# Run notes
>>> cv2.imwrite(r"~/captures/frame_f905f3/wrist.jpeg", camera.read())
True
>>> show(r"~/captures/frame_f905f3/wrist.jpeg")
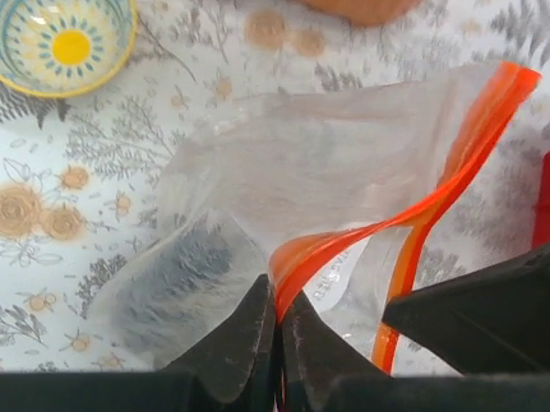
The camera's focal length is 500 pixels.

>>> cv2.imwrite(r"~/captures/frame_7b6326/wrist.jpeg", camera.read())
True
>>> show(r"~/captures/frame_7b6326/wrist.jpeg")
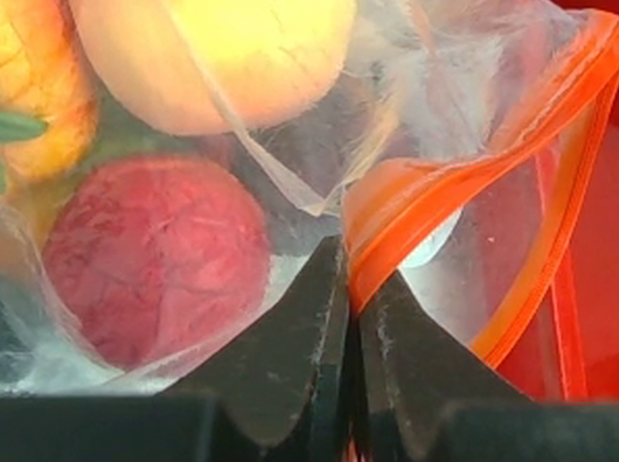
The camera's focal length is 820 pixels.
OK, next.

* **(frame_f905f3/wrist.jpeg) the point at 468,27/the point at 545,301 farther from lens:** point at 468,27
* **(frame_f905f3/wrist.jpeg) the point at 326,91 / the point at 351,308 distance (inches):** 7.6
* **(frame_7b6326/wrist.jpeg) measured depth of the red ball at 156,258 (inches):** 8.9
